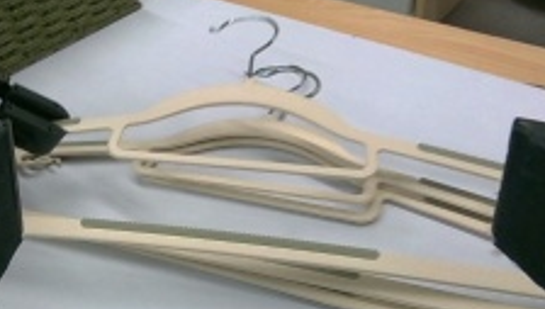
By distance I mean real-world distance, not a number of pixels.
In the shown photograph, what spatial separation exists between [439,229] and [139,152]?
0.603 feet

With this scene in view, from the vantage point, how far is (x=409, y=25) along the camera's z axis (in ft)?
1.720

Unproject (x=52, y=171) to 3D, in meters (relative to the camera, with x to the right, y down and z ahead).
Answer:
(-0.152, 0.012, 0.353)

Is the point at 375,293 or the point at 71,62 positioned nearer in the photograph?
the point at 375,293

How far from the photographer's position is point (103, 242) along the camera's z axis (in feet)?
0.957

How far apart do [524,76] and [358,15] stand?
0.170 meters

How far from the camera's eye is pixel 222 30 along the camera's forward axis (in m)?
0.499

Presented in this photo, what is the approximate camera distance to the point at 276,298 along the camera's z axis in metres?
0.276

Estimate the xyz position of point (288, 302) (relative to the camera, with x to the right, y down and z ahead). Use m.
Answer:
(0.007, 0.073, 0.274)

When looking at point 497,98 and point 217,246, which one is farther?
point 497,98

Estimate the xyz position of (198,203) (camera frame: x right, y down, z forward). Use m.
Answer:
(-0.046, 0.030, 0.327)

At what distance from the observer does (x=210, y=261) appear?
28.8 centimetres

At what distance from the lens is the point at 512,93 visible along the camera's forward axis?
0.399m

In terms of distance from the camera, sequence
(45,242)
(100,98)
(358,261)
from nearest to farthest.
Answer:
1. (358,261)
2. (45,242)
3. (100,98)

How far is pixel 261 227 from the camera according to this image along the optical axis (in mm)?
311

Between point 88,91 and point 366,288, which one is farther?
point 88,91

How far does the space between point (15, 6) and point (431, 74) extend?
0.353 meters

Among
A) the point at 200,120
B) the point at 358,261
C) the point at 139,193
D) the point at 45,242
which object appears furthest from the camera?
the point at 200,120

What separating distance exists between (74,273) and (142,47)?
0.253 m

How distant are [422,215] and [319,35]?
220 millimetres

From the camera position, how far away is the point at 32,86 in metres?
0.438

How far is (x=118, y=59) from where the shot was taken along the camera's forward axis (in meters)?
0.466

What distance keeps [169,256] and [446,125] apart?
206mm
